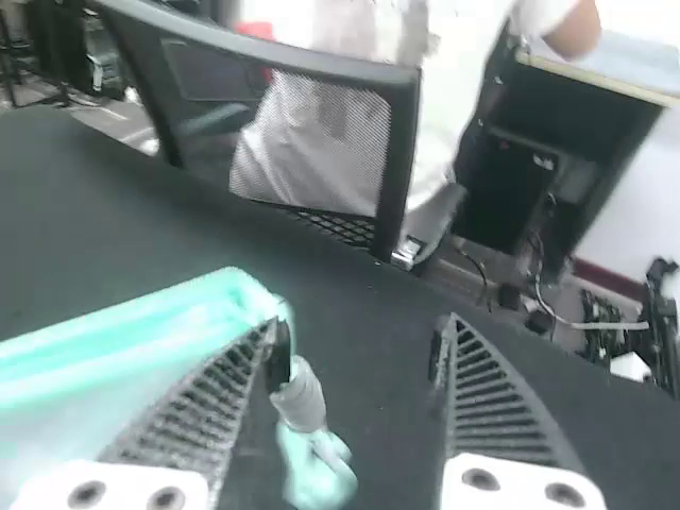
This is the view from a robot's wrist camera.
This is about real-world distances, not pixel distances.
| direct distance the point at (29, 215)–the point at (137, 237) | 119mm |
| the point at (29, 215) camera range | 501mm |
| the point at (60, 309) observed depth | 415mm |
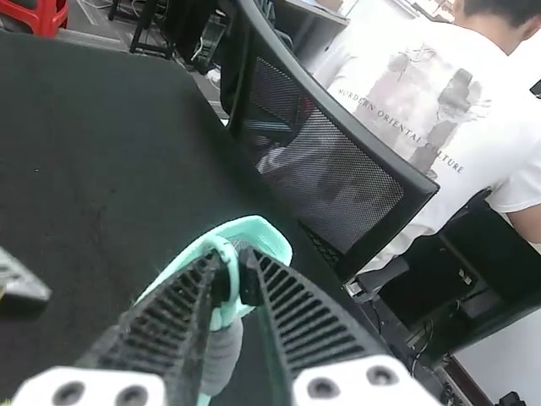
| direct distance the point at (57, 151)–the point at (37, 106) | 84mm |
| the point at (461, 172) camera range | 702mm |
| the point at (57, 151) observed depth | 457mm |
